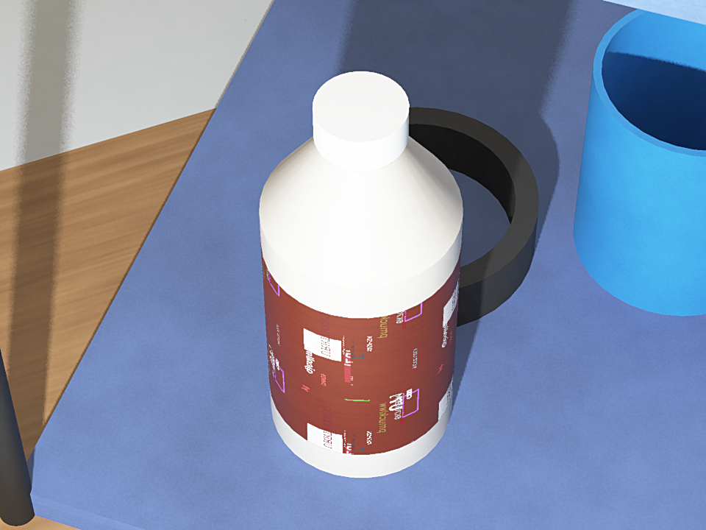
How much distance separates the camera from the bottle at (361, 285)?
66.3 centimeters

Which one is closer up, the surface at (342, 146) or the surface at (297, 493)?
the surface at (342, 146)

Farther one, the surface at (640, 392) or the surface at (407, 207)?
the surface at (640, 392)

Next, the distance between the bottle at (361, 285) and the surface at (493, 527).
12.3 centimeters

Give me the depth of the surface at (642, 528).
73.7 centimeters

Report the depth value at the surface at (493, 527).
73.8 centimeters

the camera and the surface at (97, 511) more than 200 centimeters apart? True or false?
false

